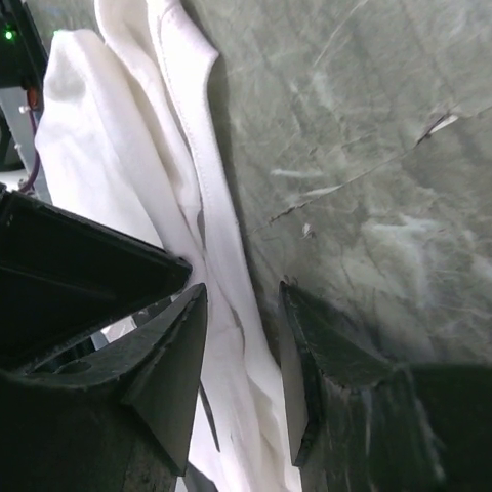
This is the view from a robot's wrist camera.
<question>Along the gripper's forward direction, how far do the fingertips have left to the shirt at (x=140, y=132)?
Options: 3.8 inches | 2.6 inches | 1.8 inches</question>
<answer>2.6 inches</answer>
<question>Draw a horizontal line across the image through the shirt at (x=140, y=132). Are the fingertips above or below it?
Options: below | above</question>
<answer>below</answer>
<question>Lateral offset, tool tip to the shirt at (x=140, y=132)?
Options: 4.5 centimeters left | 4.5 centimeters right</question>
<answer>4.5 centimeters left</answer>
